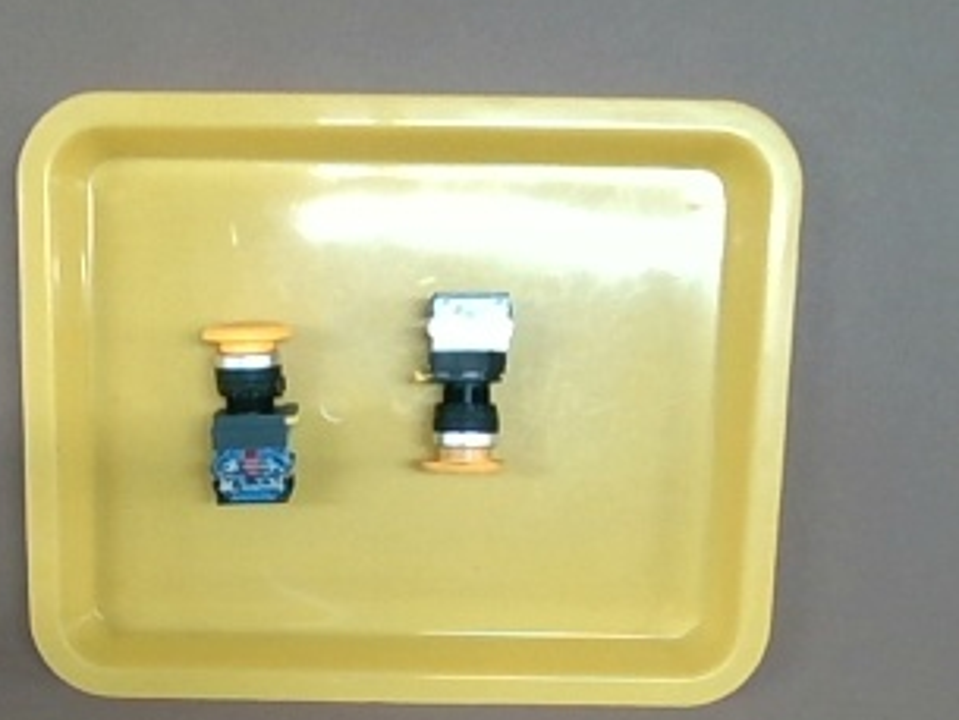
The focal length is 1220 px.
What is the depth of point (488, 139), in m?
0.522
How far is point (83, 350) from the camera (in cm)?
55.0
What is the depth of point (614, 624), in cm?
57.1
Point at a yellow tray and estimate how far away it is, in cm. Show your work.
Location: (589, 576)
Edge pixels: (26, 393), (784, 404)
Span in pixels = √((784 - 26)² + (404 - 393)²) = 758 px
Real span ≈ 33.3 cm
Depth = focal length · real span / span in pixels = 1220 · 33.3 / 758 = 53.6 cm
